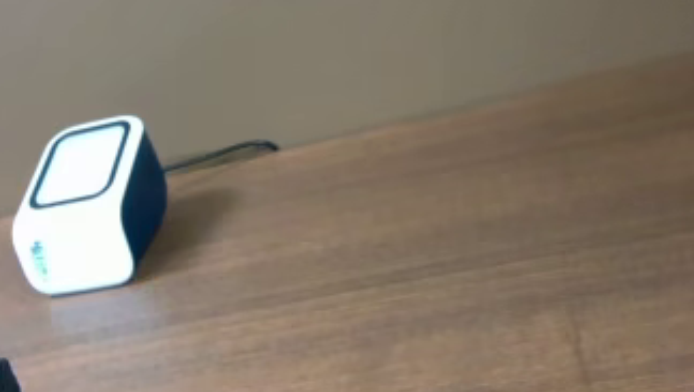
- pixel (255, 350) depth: 41.1cm
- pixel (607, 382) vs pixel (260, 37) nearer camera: Pixel (607, 382)
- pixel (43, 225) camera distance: 50.2cm
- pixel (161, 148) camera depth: 65.3cm
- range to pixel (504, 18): 58.0cm
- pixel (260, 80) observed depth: 61.5cm
